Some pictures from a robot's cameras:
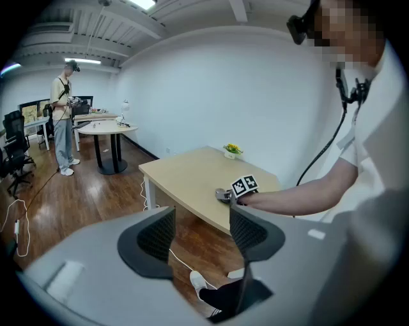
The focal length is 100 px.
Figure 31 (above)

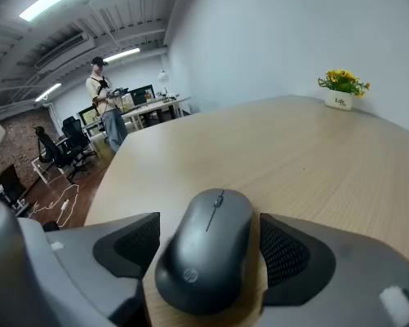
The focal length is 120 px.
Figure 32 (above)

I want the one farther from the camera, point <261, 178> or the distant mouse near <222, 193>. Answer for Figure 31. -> point <261, 178>
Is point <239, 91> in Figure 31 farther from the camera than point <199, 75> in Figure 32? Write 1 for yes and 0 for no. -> 0
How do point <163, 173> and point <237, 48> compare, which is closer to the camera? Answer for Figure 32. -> point <163, 173>
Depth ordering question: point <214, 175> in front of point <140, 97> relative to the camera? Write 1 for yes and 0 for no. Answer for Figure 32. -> 1
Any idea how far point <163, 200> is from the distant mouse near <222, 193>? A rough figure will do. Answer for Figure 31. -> 1.13 m
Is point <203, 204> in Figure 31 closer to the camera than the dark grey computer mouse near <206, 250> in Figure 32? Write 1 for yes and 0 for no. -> 0
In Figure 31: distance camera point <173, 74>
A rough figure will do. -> 1.34 m
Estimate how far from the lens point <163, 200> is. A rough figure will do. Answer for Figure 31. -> 1.26 m
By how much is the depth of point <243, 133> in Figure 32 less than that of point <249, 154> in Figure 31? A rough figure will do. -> 0.90 m
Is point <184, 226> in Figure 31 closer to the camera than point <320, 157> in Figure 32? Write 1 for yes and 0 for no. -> 0
